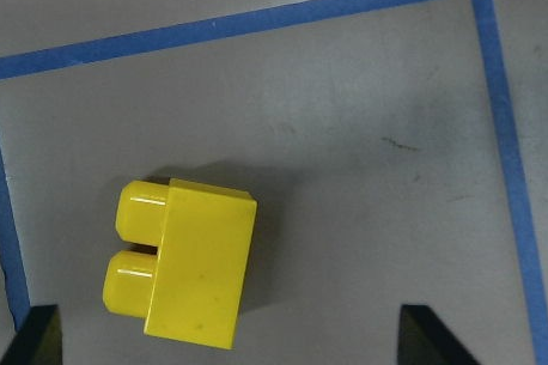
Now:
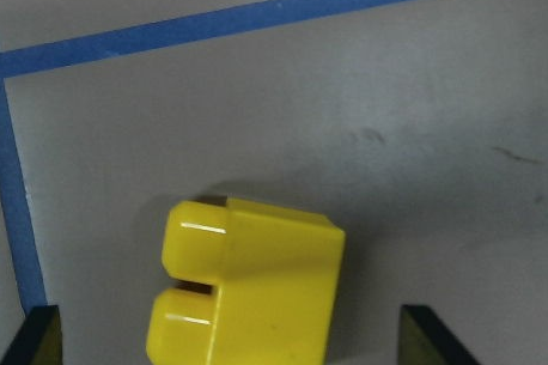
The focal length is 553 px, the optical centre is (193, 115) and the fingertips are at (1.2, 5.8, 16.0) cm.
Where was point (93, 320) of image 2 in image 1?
[61, 276]
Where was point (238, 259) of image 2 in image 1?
[175, 225]
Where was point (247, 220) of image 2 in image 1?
[181, 195]
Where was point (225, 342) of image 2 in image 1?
[164, 290]
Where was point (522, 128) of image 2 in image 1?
[404, 122]
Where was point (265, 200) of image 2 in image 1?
[200, 180]
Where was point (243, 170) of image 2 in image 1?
[183, 156]
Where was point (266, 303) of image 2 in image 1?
[197, 257]
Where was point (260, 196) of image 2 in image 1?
[196, 176]
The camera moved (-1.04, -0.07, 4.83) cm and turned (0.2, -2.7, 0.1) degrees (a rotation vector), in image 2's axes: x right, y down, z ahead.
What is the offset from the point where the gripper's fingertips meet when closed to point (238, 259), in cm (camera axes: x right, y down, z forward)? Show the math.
Same point in image 1: (175, 225)
Lens distortion: small
With the camera's turn undone = (175, 225) rotated by (-0.2, 2.7, -0.1) degrees = (201, 227)
Parallax in x = 201 - 238 = -37 px
Pixels from centre = 201 - 193 = 8 px
Depth = (focal length * move right - pixels from centre * move ahead) / parallax = (553 * (-1.04) - 8 * 4.83) / (-37) = (-575.12 - 38.64) / (-37) = -613.76 / (-37) = 16.6 cm
Right of the camera = (x - centre x) * depth / focal length = (238 - 193) * 16.6 / 553 = 1.4 cm
Down from the camera = (y - centre y) * depth / focal length = (259 - 115) * 16.6 / 553 = 4.3 cm
From the fingertips = (right, down, depth) - fingertips = (1.4, 4.3, 16.6) - (1.2, 5.8, 16.0) = (0.2, -1.5, 0.6) cm
Between the fingers? maybe
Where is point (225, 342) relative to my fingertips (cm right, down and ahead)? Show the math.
Same point in image 1: (164, 290)
Lens distortion: small
With the camera's turn undone = (164, 290) rotated by (-0.2, 2.7, -0.1) degrees = (190, 292)
Parallax in y = 292 - 342 = -50 px
Pixels from centre = 292 - 115 = 177 px
Depth = (focal length * move down - pixels from centre * move ahead) / parallax = (553 * (-0.07) - 177 * 4.83) / (-50) = (-38.71 - 854.91) / (-50) = -893.62 / (-50) = 17.9 cm
Right of the camera = (x - centre x) * depth / focal length = (225 - 193) * 17.9 / 553 = 1.0 cm
Down from the camera = (y - centre y) * depth / focal length = (342 - 115) * 17.9 / 553 = 7.3 cm
From the fingertips = (right, down, depth) - fingertips = (1.0, 7.3, 17.9) - (1.2, 5.8, 16.0) = (-0.2, 1.5, 1.9) cm
Between the fingers? no
